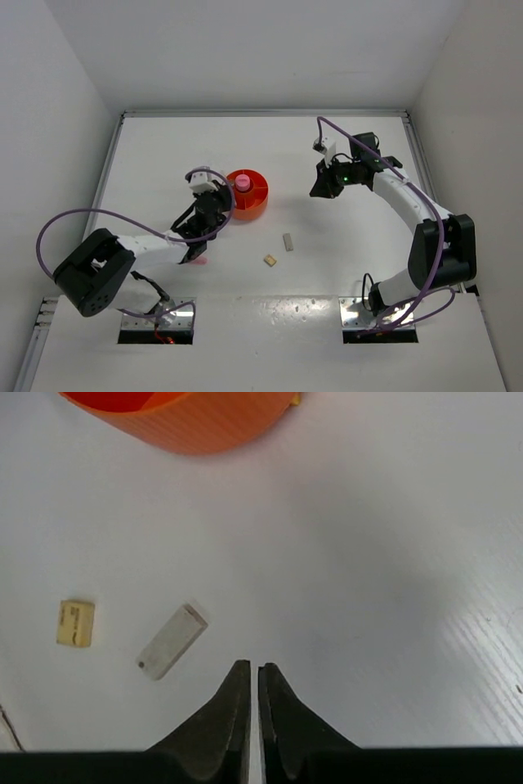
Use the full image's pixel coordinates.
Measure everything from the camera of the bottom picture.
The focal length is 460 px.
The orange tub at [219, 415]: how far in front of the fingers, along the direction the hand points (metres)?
0.138 m.
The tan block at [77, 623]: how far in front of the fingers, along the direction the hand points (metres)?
0.128 m.
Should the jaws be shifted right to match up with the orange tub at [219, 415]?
Nope.
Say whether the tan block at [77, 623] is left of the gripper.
Yep.
